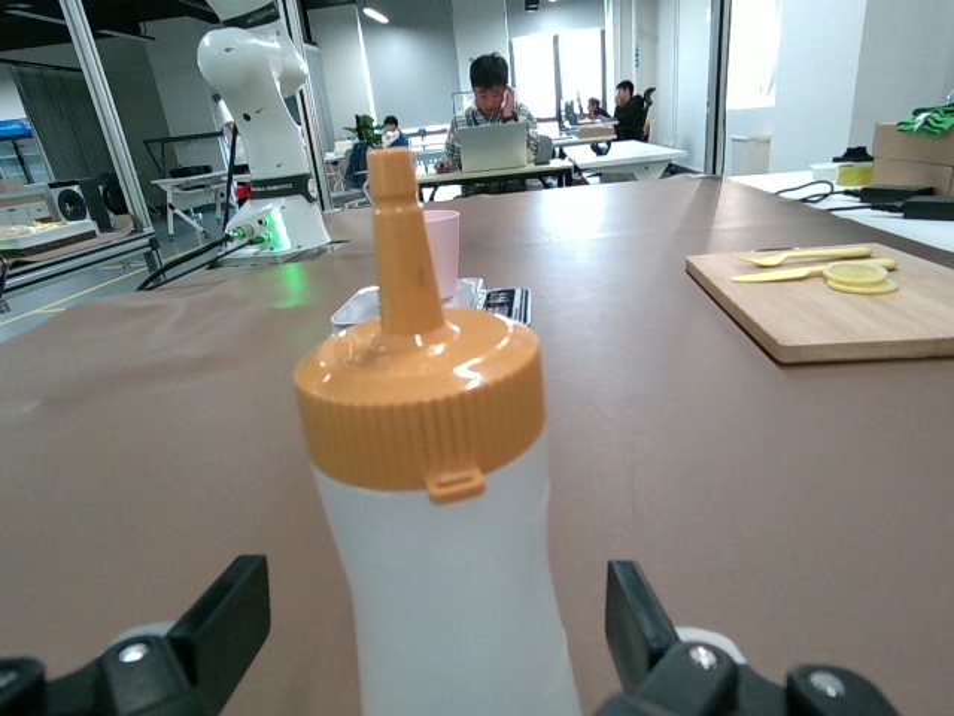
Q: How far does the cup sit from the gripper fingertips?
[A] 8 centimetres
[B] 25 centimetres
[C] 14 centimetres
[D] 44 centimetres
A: [D] 44 centimetres
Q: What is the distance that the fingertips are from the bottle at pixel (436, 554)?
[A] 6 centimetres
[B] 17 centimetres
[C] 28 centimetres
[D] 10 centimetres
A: [A] 6 centimetres
